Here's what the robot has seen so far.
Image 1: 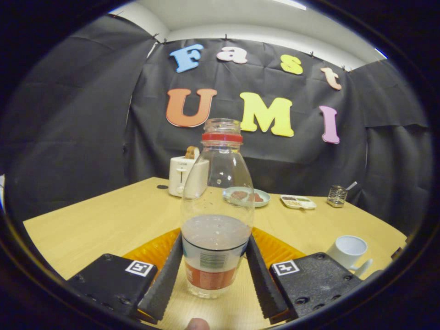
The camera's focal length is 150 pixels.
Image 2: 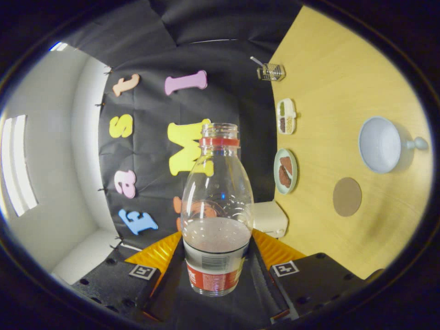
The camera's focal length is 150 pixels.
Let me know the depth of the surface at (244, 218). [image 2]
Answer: 10.3 cm
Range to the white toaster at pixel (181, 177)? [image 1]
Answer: 54.7 cm
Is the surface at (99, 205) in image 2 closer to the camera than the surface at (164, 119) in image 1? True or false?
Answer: False
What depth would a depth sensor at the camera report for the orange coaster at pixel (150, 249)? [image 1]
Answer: 9.0 cm
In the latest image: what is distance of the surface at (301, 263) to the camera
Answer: 6.1 cm
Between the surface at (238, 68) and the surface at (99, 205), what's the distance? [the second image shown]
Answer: 211.1 cm
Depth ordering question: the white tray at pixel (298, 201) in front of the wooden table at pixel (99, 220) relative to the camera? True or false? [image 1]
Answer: False
